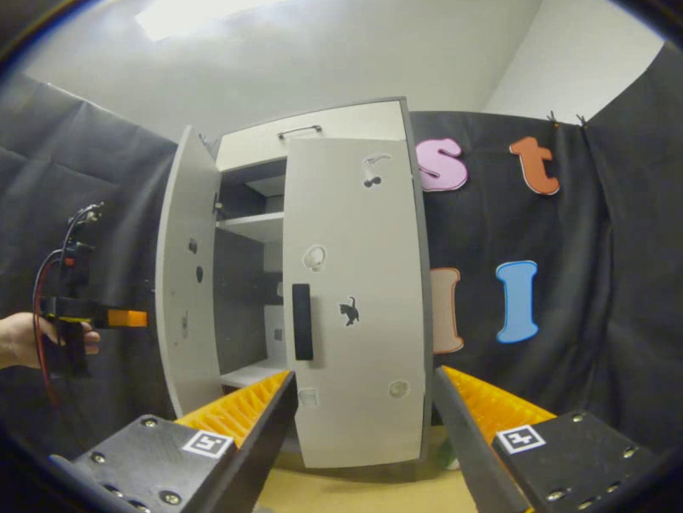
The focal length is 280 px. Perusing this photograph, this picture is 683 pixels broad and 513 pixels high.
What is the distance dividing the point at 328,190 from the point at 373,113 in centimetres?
29.1

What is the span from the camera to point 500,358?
79.4 cm

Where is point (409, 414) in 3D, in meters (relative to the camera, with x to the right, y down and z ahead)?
(0.133, 0.365, 0.459)

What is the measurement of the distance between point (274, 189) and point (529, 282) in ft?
3.12

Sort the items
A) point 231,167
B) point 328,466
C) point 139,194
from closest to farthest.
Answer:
point 328,466, point 231,167, point 139,194

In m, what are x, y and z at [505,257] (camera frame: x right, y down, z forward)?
(0.563, 0.002, 0.822)

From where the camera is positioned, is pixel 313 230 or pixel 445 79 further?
pixel 445 79

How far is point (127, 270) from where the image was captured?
2.574 feet

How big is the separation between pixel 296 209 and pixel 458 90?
2.27 meters

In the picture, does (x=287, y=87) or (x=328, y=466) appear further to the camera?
(x=287, y=87)

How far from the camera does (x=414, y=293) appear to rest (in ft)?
1.63

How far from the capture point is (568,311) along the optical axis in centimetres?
74.1

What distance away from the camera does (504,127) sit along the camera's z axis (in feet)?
2.83

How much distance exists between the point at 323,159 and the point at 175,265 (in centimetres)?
39.4

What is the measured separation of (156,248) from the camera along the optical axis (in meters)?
0.83

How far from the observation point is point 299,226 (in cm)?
52.2

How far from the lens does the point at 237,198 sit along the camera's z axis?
2.490ft

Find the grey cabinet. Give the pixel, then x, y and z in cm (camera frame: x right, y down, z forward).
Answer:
[314, 130], at (-7.5, -36.4, 62.8)
